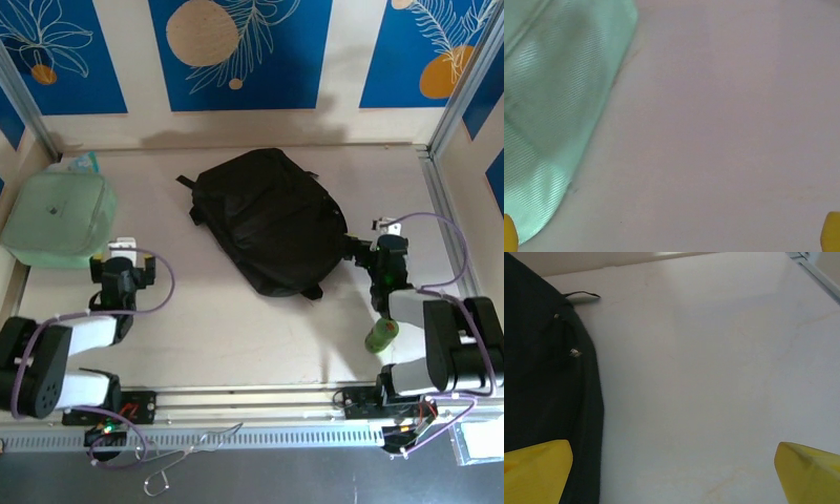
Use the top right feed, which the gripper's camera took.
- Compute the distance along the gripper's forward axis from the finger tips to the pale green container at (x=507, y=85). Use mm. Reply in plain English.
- Along where the gripper points, the separation between its tips and the pale green container at (x=507, y=85) is 71 millimetres.
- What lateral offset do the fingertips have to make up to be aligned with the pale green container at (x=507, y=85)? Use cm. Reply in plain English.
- I need to move sideways to line up with the pale green container at (x=507, y=85), and the move is 7.9 centimetres left.
